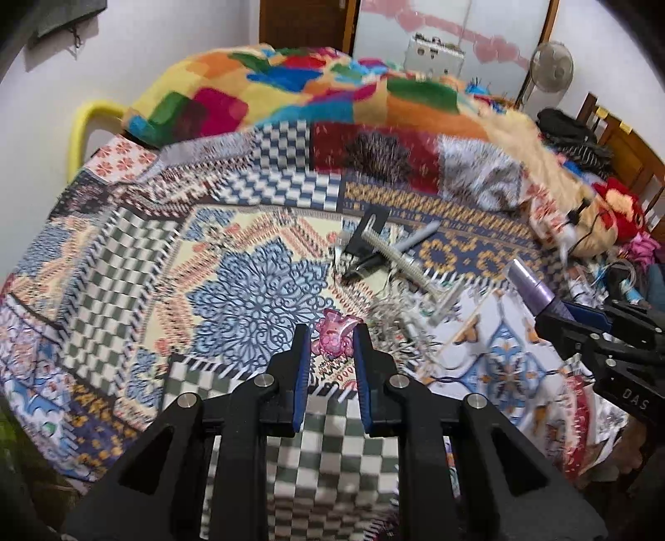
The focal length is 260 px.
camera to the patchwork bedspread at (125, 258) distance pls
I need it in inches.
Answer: 8.7 in
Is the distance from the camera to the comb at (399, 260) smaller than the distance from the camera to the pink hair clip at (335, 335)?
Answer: No
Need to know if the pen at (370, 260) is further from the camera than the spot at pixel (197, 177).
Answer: No
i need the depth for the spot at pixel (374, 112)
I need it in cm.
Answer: 33.6 cm
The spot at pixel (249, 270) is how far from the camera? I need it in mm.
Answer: 224 mm
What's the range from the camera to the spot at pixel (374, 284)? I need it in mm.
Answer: 226 mm
